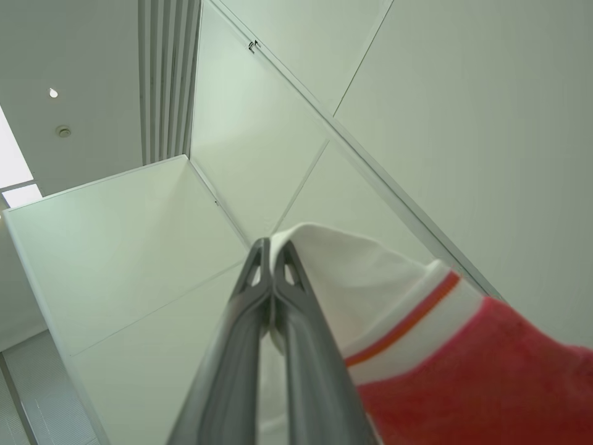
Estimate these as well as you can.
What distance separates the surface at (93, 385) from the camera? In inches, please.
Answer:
~33.0 inches
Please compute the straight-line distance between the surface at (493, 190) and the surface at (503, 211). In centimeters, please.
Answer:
~4.6 centimeters
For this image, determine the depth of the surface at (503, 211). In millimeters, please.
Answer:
~623 millimeters
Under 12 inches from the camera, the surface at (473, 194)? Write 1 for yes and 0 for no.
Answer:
0
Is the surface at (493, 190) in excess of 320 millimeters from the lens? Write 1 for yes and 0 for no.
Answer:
1
